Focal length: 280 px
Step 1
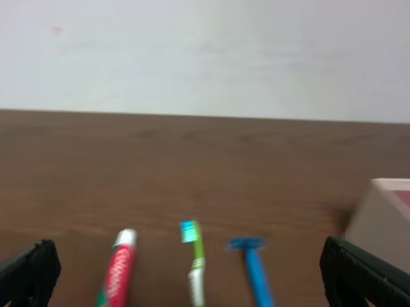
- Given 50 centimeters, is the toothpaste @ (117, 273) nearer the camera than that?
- Yes.
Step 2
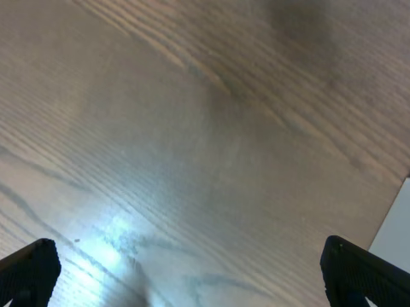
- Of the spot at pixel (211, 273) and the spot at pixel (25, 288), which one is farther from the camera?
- The spot at pixel (211, 273).
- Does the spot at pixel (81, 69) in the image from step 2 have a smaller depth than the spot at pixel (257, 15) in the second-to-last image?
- Yes.
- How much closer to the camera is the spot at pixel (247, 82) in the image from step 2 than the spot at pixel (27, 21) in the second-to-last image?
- 14.3 centimeters.
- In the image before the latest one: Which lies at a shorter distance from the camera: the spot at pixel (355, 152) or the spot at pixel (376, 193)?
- The spot at pixel (376, 193).
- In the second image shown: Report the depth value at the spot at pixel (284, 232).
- 33.5 centimeters.
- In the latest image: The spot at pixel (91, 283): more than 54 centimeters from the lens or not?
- No.
